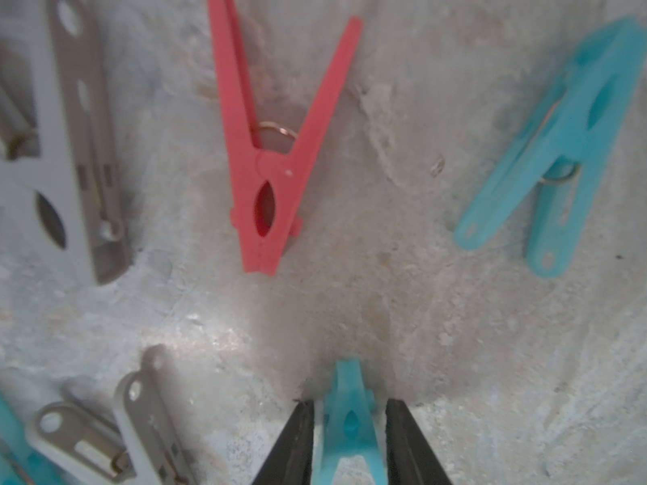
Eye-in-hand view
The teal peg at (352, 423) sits 0.4 in from the gripper's fingertips.
